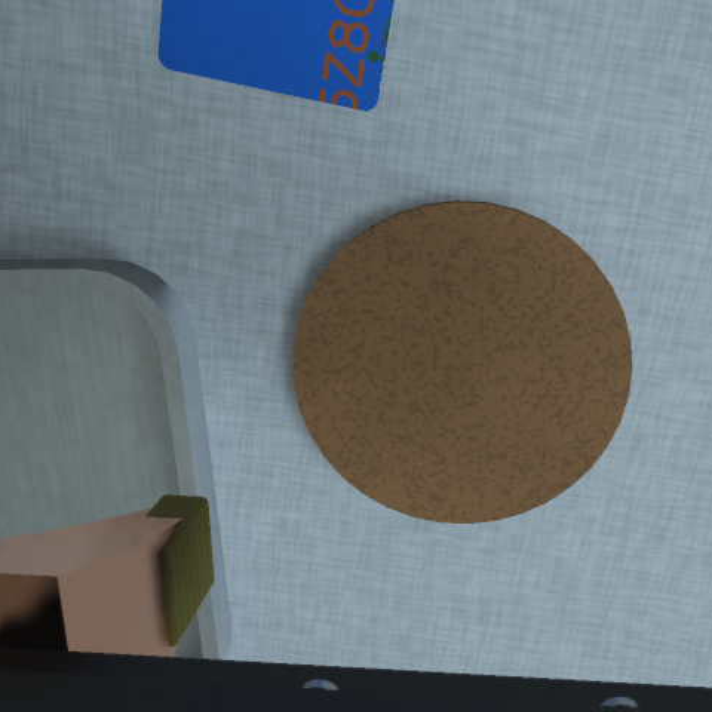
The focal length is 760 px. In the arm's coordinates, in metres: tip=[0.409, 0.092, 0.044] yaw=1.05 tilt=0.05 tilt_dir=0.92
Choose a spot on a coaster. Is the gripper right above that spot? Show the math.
Coaster: pixel (462, 362)
Going straight down, the gripper lands at: (469, 398)
Offset right in the picture ≈ -0.002 m
Offset up in the picture ≈ 0.010 m
Picture right, in the arm's axes = (cos(yaw), sin(yaw)) = (cos(1.05), sin(1.05)) = (0.498, 0.867)
Picture up, in the arm's axes = (-sin(yaw), cos(yaw)) = (-0.867, 0.498)
Move = offset right × picture right + offset up × picture up = -0.002 × (0.498, 0.867) + 0.010 × (-0.867, 0.498) = (-0.010, 0.003) m
Goal = tip + move = (0.409, 0.092) + (-0.010, 0.003) = (0.399, 0.095) m
Length of the move = √((-0.010)² + 0.003²) = 0.010 m
Lined up (within 0.02 m)? 0.010 < 0.02, so yes
